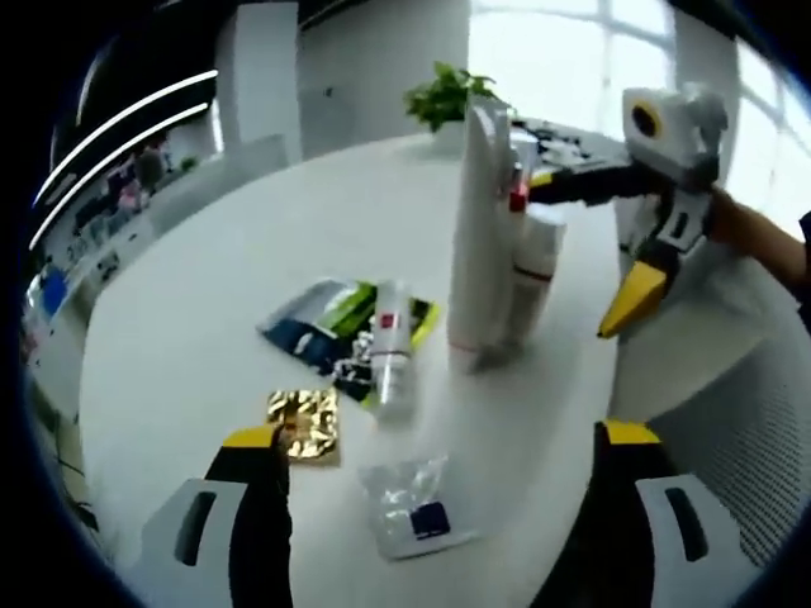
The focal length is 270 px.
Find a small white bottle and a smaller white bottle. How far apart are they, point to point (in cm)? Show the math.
Small white bottle: pixel (393, 309), depth ≈ 21.6 cm
Smaller white bottle: pixel (534, 265), depth ≈ 16.4 cm
Offset across the image ≈ 10.1 cm
Depth offset = 21.6 − 16.4 = 5.2 cm
Total distance = √(offset across the image² + depth offset²) = √(10.1² + 5.2²) = 11.4 cm
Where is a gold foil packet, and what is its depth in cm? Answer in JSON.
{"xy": [306, 412], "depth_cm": 18.0}
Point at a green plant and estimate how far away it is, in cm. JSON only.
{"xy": [437, 101], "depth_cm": 74.9}
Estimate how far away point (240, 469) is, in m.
0.062
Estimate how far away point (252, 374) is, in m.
0.201
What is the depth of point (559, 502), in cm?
13.0
